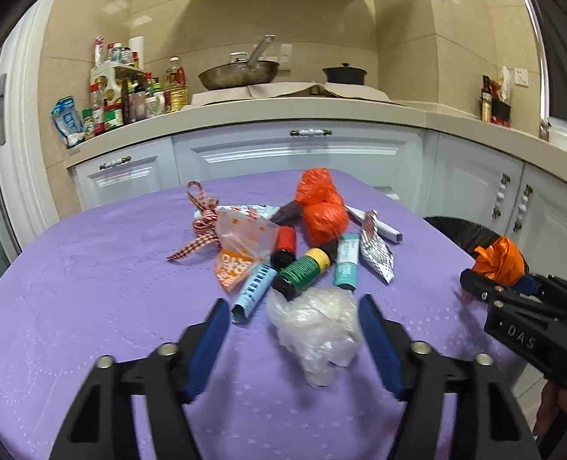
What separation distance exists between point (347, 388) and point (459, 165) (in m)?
0.707

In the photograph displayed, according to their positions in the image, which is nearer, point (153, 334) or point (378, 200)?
point (153, 334)

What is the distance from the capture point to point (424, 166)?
0.708m

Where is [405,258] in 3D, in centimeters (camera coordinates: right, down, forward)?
(12.3, 2.8, 21.4)

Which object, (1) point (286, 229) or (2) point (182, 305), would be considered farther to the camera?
(1) point (286, 229)

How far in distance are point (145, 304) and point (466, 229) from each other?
2.024ft

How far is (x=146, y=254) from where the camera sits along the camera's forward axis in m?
0.247

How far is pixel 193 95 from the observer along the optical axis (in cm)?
68.9

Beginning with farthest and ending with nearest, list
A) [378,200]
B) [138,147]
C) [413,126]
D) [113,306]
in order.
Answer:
[413,126]
[138,147]
[378,200]
[113,306]

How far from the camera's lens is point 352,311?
0.427 feet

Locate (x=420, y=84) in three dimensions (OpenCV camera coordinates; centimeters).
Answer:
(56.2, -62.8, 72.9)

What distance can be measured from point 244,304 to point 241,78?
0.795 meters

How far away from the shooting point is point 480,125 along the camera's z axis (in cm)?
39.6

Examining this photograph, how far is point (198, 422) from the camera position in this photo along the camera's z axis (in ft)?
0.304

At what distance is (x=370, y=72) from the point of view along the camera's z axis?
3.345ft

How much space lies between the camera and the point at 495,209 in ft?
1.316

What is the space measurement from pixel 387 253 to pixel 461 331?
0.103 metres

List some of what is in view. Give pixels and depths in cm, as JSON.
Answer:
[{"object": "black pot", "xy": [344, 75], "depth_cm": 76.8}, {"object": "pan", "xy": [240, 73], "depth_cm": 66.8}, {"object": "purple tablecloth", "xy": [98, 292], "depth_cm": 18.6}, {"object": "red-orange bag", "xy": [323, 211], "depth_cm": 22.5}, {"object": "foil wrapper", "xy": [377, 253], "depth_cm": 21.0}, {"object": "green-labelled bottle", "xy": [302, 271], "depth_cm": 18.0}]
